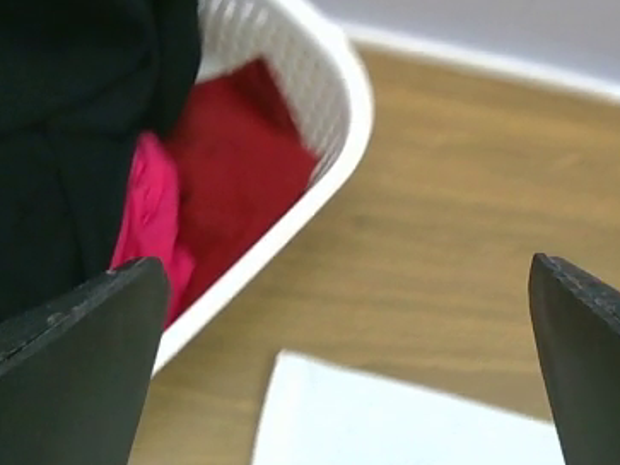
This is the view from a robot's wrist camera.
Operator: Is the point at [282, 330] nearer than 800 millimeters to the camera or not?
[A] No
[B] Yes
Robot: B
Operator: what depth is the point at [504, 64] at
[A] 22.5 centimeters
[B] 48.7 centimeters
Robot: B
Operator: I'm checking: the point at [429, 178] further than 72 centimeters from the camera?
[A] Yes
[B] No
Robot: B
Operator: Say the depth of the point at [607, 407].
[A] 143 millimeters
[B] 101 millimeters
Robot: B
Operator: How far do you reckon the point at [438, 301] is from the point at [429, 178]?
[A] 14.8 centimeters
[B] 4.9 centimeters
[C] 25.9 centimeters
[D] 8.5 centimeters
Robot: D
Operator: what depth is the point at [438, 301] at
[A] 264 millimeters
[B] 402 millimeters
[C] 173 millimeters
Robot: B
